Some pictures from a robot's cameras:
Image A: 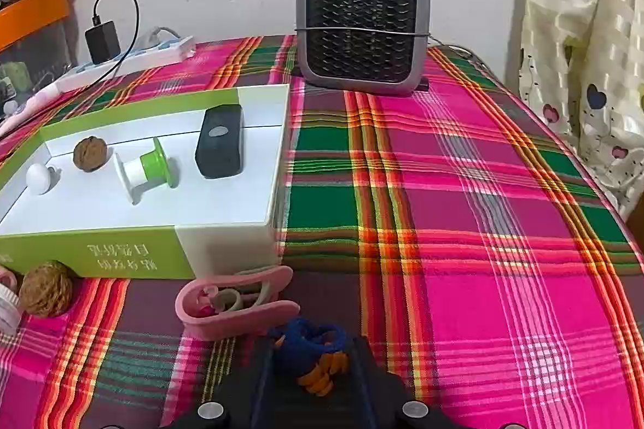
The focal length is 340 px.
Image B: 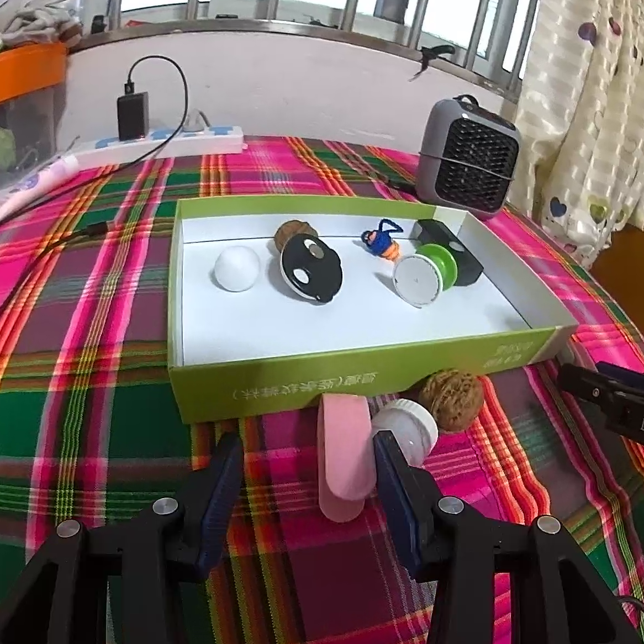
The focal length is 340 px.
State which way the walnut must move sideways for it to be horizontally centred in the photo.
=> Left
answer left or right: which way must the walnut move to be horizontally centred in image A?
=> Right
